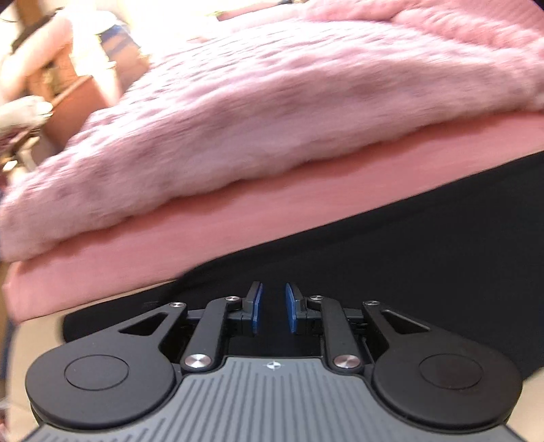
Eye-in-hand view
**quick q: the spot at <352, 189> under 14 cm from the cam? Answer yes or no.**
No

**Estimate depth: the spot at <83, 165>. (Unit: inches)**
10.5 in

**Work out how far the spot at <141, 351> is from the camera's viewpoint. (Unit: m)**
0.060 m

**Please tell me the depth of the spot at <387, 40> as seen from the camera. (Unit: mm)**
518 mm

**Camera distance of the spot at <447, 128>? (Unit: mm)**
284 mm

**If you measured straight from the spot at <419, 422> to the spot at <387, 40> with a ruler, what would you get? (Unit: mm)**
803 mm

